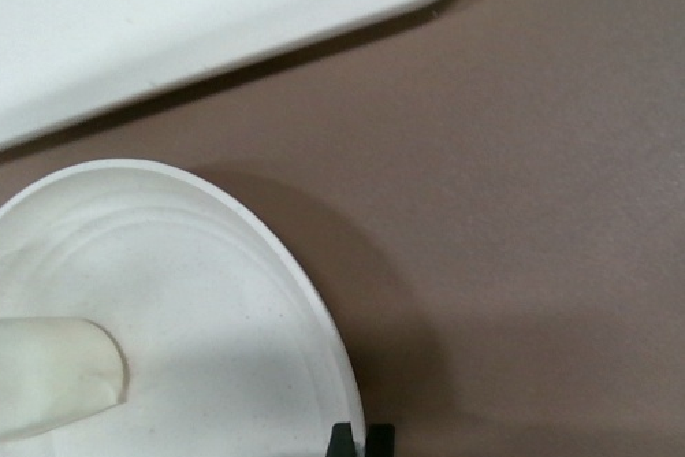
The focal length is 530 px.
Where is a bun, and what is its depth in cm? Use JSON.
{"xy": [40, 383], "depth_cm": 16.9}
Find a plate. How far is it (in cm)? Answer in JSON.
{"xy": [164, 342], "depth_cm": 19.0}
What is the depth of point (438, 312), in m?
0.173
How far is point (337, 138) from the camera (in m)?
0.184
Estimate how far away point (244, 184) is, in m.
0.195
